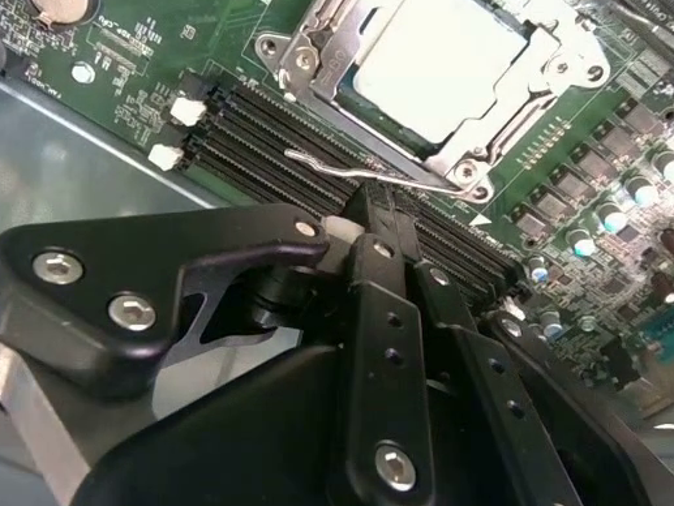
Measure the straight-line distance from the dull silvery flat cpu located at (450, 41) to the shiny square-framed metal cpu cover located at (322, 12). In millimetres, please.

around 41 millimetres

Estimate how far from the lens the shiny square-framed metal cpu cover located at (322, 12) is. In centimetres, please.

around 16.0 centimetres

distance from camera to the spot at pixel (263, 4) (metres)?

around 0.166 metres

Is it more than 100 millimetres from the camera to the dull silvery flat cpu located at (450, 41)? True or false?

true

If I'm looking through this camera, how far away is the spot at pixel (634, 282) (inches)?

around 8.4 inches

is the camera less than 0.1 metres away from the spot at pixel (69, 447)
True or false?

true

